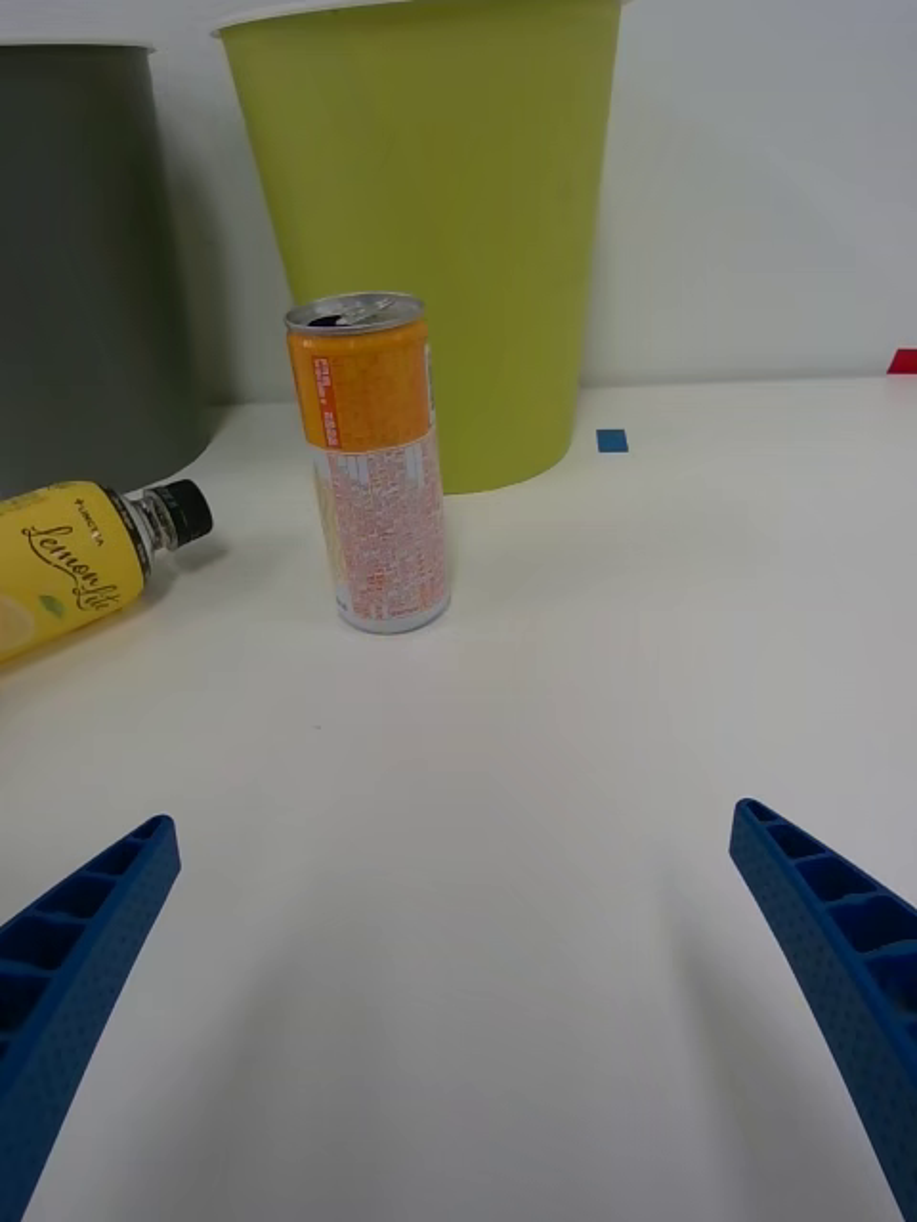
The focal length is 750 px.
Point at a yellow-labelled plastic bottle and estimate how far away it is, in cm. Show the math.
Position in the image: (86, 558)
Edge pixels: (66, 483), (114, 612)
Size in pixels = sqrt((114 - 66)^2 + (612 - 483)^2) = 138 px
Actual size: about 6.1 cm
Depth = focal length * actual size / size in pixels = 750 * 6.1 / 138 = 33.2 cm
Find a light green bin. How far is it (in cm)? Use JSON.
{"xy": [438, 210], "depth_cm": 34.5}
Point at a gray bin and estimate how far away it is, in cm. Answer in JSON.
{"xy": [86, 258], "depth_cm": 40.6}
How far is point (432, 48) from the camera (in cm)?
30.5
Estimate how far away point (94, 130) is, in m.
0.38
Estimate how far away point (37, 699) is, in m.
0.31
